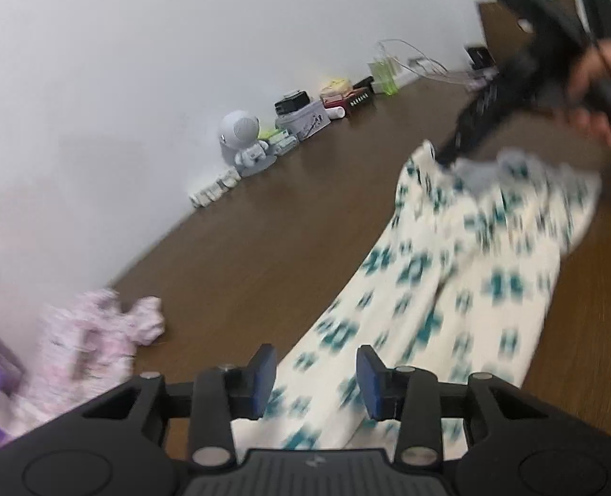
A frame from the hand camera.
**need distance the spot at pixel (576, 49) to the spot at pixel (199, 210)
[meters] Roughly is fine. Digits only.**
0.66

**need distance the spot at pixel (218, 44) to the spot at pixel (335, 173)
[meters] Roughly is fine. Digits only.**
0.43

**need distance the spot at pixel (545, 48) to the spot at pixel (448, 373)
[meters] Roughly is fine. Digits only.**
0.23

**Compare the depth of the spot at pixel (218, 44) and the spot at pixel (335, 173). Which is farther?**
spot at pixel (218, 44)

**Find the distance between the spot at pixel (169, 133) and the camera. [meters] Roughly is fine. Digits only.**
0.65

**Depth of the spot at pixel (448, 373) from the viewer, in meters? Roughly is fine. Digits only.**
0.19

